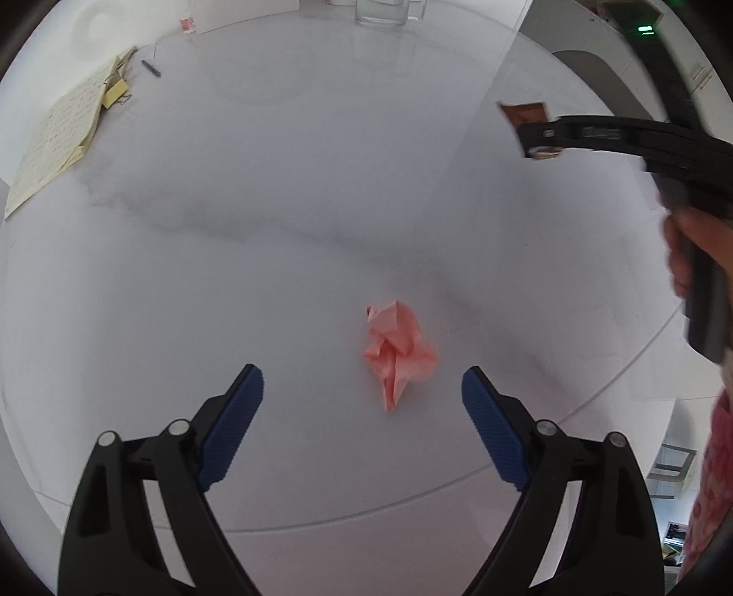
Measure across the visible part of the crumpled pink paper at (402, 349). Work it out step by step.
True size ≈ 3.5 cm
Edge pixels: (368, 363), (425, 340)
Size in the image = sqrt((425 - 368)^2 + (363 - 340)^2) = 61 px
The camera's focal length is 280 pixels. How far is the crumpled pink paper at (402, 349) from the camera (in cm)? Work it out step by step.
Depth = focal length * true size / size in the image = 280 * 3.5 / 61 = 16.1 cm
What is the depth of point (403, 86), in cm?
23.4
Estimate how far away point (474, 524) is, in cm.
14.4
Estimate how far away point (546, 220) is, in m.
0.21
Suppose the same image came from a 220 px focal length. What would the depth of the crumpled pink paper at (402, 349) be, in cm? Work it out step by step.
Depth = focal length * true size / size in the image = 220 * 3.5 / 61 = 12.6 cm
